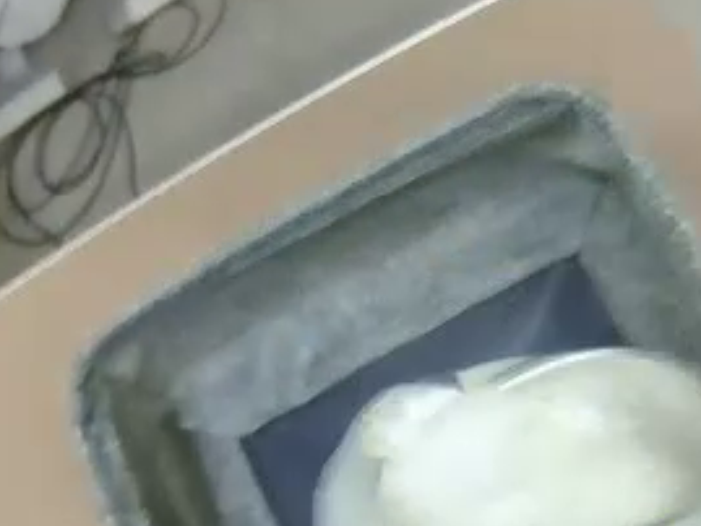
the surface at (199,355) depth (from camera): 37.8 cm
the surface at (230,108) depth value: 150.5 cm
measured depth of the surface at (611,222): 35.3 cm
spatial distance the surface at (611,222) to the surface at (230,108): 121.1 cm
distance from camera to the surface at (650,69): 38.0 cm
